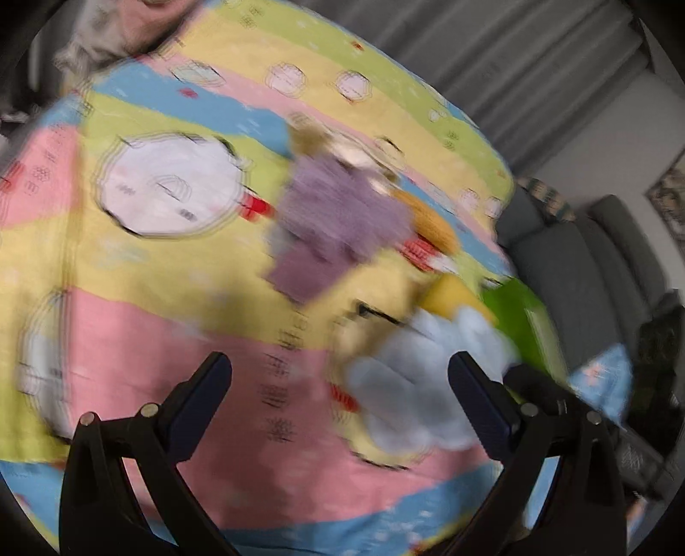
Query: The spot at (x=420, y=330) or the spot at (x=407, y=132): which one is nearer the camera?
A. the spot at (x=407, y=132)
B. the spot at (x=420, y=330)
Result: B. the spot at (x=420, y=330)
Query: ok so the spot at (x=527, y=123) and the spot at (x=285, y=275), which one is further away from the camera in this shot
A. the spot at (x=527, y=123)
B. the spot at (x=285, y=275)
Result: A. the spot at (x=527, y=123)
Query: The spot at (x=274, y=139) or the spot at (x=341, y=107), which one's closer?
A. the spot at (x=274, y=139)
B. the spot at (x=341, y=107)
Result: A. the spot at (x=274, y=139)
